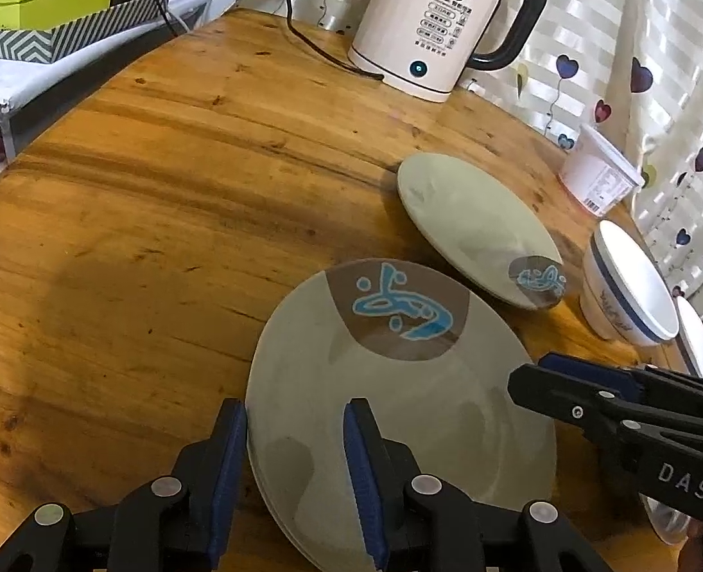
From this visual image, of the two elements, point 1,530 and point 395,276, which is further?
point 395,276

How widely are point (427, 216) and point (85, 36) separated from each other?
372mm

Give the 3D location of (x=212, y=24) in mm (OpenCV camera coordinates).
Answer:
(-161, -337, 400)

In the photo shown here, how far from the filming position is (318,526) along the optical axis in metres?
0.108

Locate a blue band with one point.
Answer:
(613,287)

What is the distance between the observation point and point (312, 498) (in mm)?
112

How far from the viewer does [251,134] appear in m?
0.259

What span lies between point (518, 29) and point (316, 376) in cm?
52.3

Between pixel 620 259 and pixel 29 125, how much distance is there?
0.535 m

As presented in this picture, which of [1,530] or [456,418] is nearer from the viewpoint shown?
[1,530]

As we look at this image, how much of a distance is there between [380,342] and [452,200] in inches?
6.19

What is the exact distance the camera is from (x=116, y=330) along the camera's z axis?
5.55 inches

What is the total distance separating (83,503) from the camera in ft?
0.319

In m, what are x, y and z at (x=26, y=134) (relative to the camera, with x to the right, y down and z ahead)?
(-0.302, -0.155, 0.262)

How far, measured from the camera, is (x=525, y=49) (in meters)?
0.553

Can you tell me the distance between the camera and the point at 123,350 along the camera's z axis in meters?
0.137

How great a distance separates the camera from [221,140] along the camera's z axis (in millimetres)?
242
